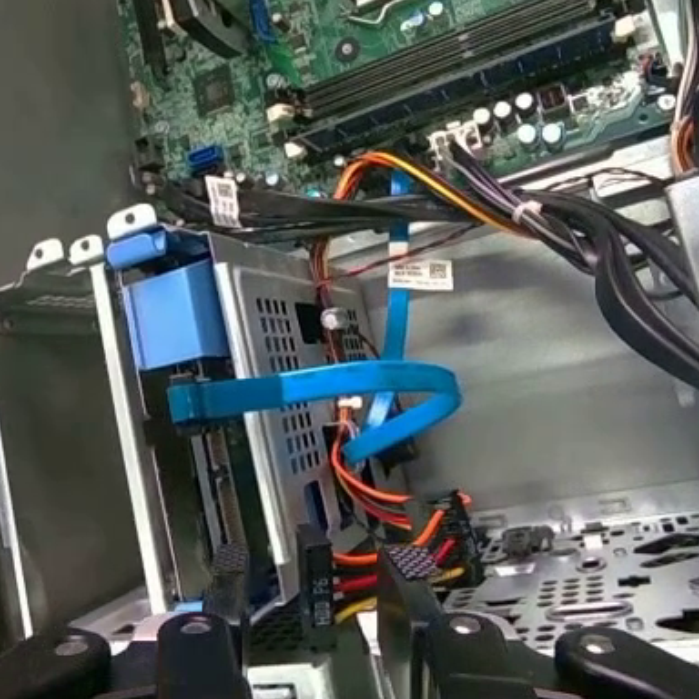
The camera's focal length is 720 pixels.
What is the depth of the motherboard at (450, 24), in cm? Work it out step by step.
Actual size ≈ 26.3 cm
Edge pixels: (122, 24), (654, 24)
Size in the image = 654 - 122 = 532 px
Depth = focal length × actual size / size in the image = 720 × 26.3 / 532 = 35.6 cm
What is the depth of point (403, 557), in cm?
14.5
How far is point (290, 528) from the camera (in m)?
0.21
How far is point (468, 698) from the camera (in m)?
0.09
